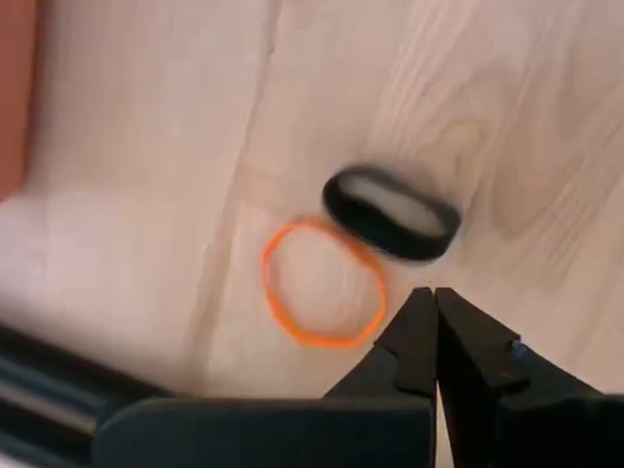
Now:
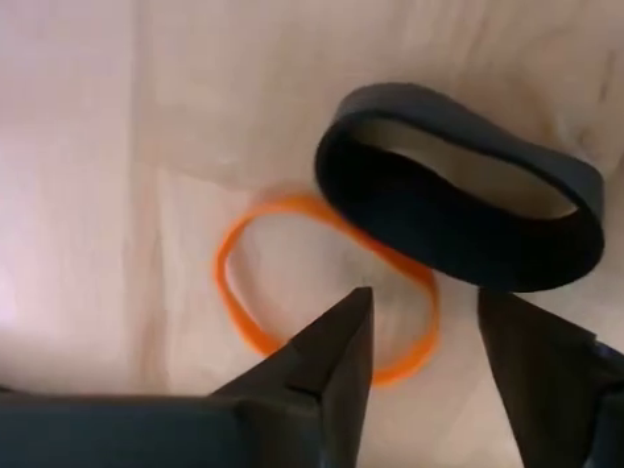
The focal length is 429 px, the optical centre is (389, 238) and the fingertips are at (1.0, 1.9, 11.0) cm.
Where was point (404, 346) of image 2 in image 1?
[367, 317]
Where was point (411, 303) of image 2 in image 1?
[370, 286]
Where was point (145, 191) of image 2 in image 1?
[231, 215]
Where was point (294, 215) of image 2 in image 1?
[308, 229]
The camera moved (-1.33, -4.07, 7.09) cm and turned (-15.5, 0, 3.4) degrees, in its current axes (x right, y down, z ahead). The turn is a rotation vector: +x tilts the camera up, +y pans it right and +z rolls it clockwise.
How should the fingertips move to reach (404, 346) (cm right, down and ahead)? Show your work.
Match in image 1: (367, 317)
Lens distortion: small
Without the rotation = (367, 317) rotated by (15.5, 0, -3.4) degrees = (369, 201)
Shift in y = 201 - 346 = -145 px
Pixels from centre = 201 - 238 = -37 px
Depth = (focal length * move down - pixels from centre * move ahead) / shift = (429 * (-4.07) - (-37) * 7.09) / (-145) = (-1746.03 - (-262.33)) / (-145) = -1483.7 / (-145) = 10.2 cm
Right of the camera = (x - centre x) * depth / focal length = (404 - 389) * 10.2 / 429 = 0.4 cm
Down from the camera = (y - centre y) * depth / focal length = (346 - 238) * 10.2 / 429 = 2.6 cm
Offset = (right, down, depth) - fingertips = (0.4, 2.6, 10.2) - (1.0, 1.9, 11.0) = (-0.6, 0.7, -0.8) cm
Between the fingers? yes
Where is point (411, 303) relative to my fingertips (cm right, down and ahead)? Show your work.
Match in image 1: (370, 286)
Lens distortion: small
Without the rotation = (370, 286) rotated by (15.5, 0, -3.4) degrees = (369, 170)
Shift in y = 170 - 303 = -133 px
Pixels from centre = 170 - 238 = -68 px
Depth = (focal length * move down - pixels from centre * move ahead) / shift = (429 * (-4.07) - (-68) * 7.09) / (-133) = (-1746.03 - (-482.12)) / (-133) = -1263.91 / (-133) = 9.5 cm
Right of the camera = (x - centre x) * depth / focal length = (411 - 389) * 9.5 / 429 = 0.5 cm
Down from the camera = (y - centre y) * depth / focal length = (303 - 238) * 9.5 / 429 = 1.4 cm
Offset = (right, down, depth) - fingertips = (0.5, 1.4, 9.5) - (1.0, 1.9, 11.0) = (-0.5, -0.5, -1.5) cm
Between the fingers? yes
